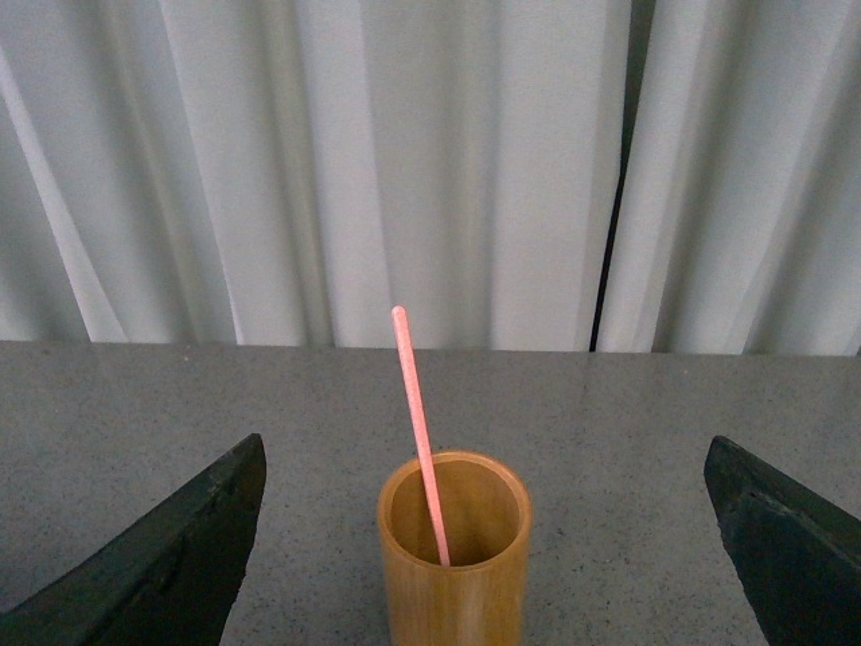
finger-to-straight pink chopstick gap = 205 millimetres.
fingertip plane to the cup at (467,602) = 83 millimetres.
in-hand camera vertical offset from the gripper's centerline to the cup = 176 millimetres down.
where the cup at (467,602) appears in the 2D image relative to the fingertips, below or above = Below.
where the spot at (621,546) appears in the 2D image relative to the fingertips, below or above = Below.
